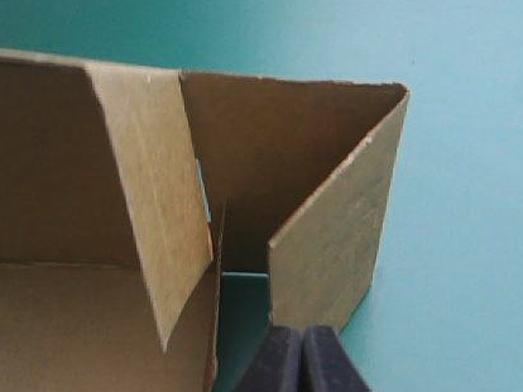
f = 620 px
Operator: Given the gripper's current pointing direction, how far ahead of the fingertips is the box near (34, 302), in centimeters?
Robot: Approx. 24.1 centimeters
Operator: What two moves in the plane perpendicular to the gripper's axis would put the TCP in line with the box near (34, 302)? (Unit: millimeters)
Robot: 163 millimeters left, 121 millimeters down
